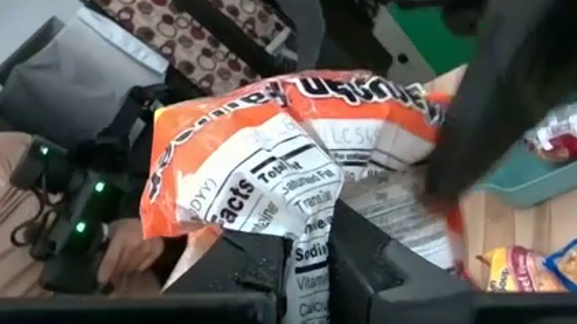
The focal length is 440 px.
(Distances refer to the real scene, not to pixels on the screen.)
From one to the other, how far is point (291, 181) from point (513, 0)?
0.079 metres

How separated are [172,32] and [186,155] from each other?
3178 mm

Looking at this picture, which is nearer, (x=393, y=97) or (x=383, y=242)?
(x=383, y=242)

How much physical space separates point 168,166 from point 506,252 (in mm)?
533

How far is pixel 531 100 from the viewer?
121 millimetres

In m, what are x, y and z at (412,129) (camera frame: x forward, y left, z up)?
(0.112, -0.030, 0.008)

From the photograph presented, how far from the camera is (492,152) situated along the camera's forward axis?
0.120 m

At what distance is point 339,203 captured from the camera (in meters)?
0.091

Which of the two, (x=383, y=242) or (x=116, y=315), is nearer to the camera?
(x=116, y=315)

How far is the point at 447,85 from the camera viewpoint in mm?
934

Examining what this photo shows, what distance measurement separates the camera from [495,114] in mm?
117

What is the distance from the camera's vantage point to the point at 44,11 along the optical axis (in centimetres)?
297.5

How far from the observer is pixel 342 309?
0.239ft

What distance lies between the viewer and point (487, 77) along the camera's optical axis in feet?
0.385

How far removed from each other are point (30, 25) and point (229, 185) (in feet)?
11.467

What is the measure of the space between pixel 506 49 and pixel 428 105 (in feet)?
0.078

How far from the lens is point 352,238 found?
77 mm

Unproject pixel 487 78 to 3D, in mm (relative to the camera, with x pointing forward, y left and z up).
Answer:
(117, -51, 22)

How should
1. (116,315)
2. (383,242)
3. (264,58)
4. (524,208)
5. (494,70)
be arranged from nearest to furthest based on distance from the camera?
1. (116,315)
2. (383,242)
3. (494,70)
4. (524,208)
5. (264,58)

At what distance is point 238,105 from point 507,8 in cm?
7.6

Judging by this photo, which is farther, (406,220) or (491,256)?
(491,256)

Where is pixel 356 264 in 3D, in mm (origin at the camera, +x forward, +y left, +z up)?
(68, -10, -15)

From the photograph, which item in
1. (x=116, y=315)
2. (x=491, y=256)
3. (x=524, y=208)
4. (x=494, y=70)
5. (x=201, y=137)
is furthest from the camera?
(x=524, y=208)
